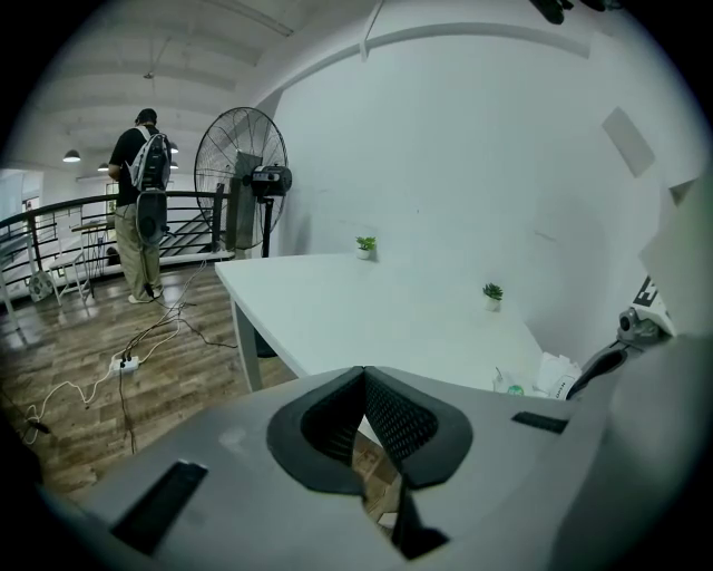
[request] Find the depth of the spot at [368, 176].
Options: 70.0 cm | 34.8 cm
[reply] 70.0 cm
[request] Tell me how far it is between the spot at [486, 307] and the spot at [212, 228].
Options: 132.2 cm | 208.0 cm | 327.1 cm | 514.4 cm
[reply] 327.1 cm
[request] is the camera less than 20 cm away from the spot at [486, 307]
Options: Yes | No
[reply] No
